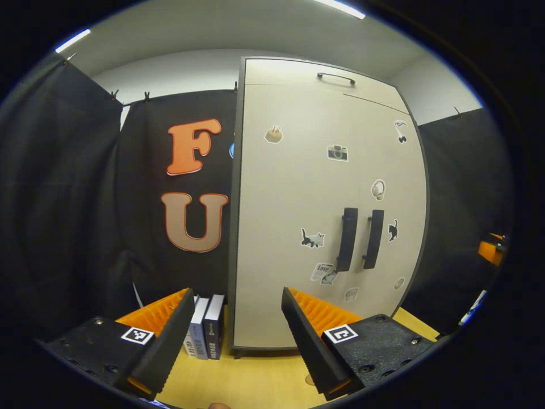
Taking depth into account, the point at (156, 130) and the point at (90, 212) are 0.568 m apart.
Taking depth into account, the point at (364, 182) and the point at (393, 179) are 0.116 m apart.
Taking depth into account, the point at (283, 208) and the point at (162, 311) are 0.319 m apart.
In camera coordinates, the point at (393, 179) has a depth of 0.422 m.
In this photo, of the point at (162, 311) and the point at (90, 212), the more distant one is the point at (90, 212).
The difference in camera distance, the point at (156, 130) minus the point at (343, 324), is 0.639 m.
